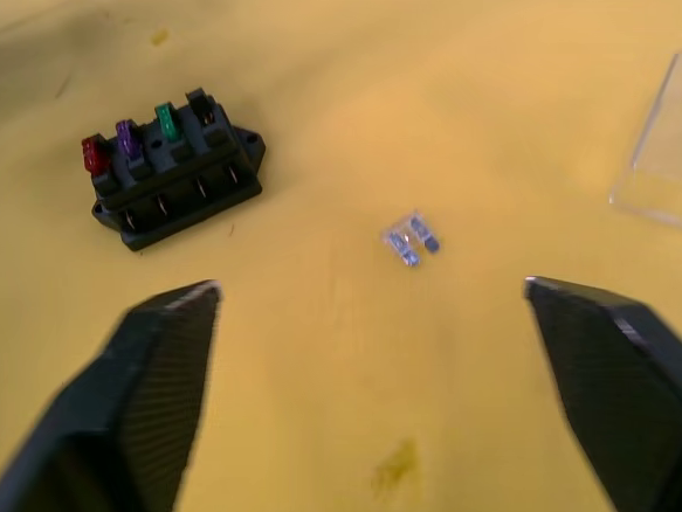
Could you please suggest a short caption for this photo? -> Gripper above a yellow work surface
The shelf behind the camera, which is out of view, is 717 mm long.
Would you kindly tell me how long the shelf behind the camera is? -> The shelf behind the camera is 717 mm long.
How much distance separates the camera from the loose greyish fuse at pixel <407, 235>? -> approx. 6.6 in
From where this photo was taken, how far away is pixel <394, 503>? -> approx. 4.8 in
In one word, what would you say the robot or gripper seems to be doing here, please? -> Grasping
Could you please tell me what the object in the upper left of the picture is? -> It is a black fuse holder with several coloured fuses plugged into it.
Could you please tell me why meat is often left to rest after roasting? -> Resting helps the meat hold on to its juices when it is carved.
